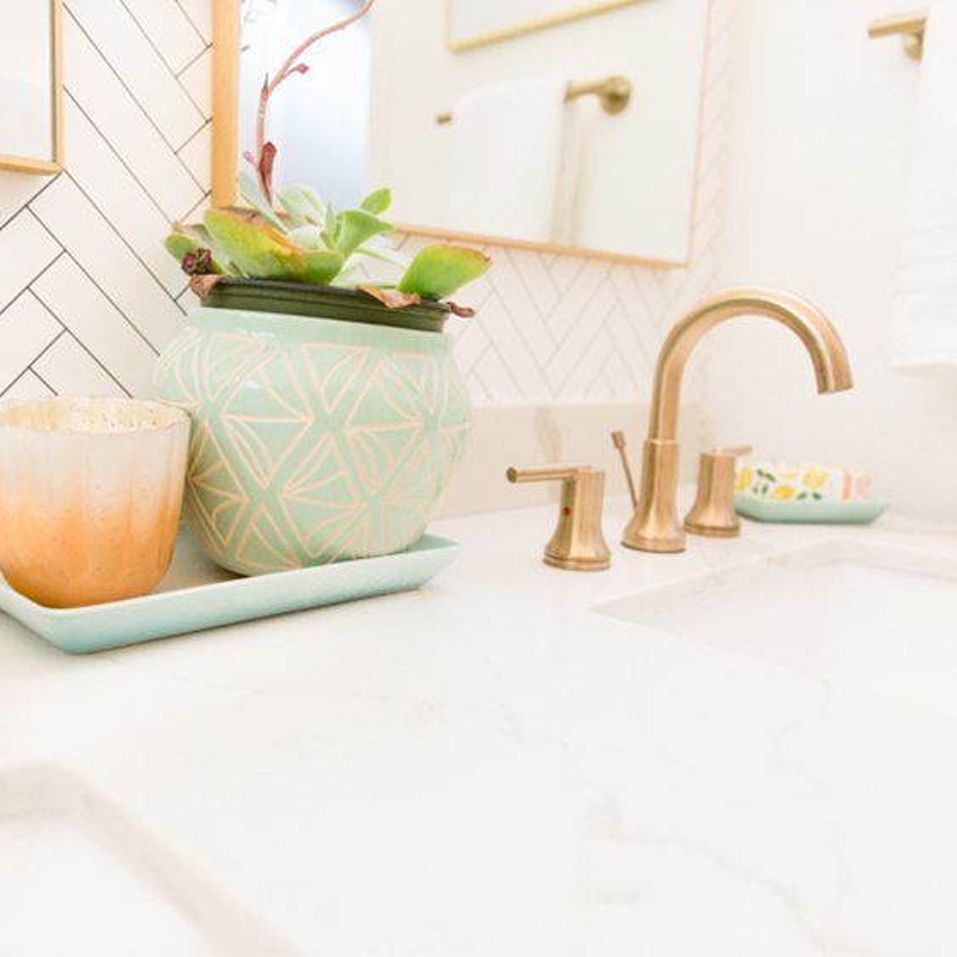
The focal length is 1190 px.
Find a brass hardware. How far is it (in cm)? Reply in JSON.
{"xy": [667, 395], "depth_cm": 90.5}
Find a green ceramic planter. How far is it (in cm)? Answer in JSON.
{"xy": [313, 431], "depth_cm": 63.5}
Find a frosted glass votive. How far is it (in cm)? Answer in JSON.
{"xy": [82, 494], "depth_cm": 57.3}
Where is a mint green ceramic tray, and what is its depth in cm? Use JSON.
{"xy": [199, 592], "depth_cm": 60.3}
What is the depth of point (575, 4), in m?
1.052
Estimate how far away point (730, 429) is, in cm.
120.0
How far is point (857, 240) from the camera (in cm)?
107.3
